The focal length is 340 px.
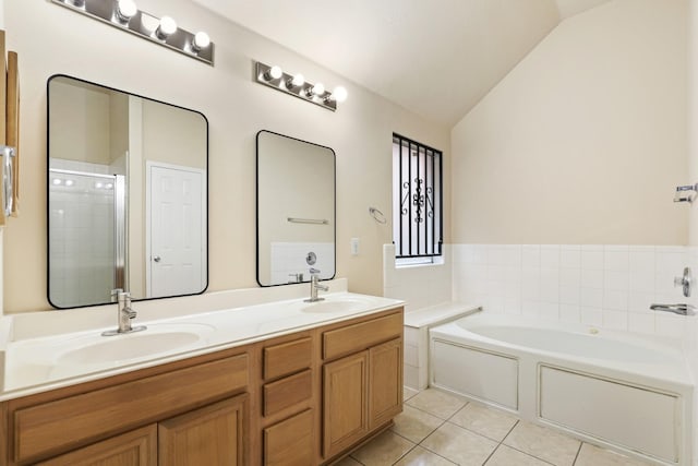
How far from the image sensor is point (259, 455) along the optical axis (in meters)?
1.33

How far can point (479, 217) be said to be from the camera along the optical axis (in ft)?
11.2

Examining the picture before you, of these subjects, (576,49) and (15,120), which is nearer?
(15,120)

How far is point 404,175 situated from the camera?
10.5ft

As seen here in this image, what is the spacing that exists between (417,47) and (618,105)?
5.53ft

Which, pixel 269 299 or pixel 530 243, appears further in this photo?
pixel 530 243

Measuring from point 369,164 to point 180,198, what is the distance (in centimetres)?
147

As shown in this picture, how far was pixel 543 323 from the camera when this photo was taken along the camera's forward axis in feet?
9.60

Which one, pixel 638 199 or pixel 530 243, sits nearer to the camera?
pixel 638 199

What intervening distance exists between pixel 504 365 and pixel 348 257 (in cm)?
132

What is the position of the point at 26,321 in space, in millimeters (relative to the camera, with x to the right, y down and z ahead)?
(-1181, 324, 1229)

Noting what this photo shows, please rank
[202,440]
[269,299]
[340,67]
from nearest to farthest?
[202,440] < [269,299] < [340,67]

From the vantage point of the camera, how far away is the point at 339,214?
243cm

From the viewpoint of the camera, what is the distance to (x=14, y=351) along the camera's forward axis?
1.11 m

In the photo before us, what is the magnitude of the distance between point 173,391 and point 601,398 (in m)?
2.26

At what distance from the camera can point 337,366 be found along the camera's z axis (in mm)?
1646

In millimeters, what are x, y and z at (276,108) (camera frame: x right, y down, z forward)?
(-441, -756, 2037)

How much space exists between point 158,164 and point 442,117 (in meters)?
2.68

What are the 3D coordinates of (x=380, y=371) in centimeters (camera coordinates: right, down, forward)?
(18, 78, 189)

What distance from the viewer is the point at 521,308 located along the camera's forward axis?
3.13 metres

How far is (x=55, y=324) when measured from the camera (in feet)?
4.20

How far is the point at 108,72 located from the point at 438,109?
8.70 feet

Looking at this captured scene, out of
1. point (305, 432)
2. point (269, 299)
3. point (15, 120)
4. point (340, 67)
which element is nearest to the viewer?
point (15, 120)
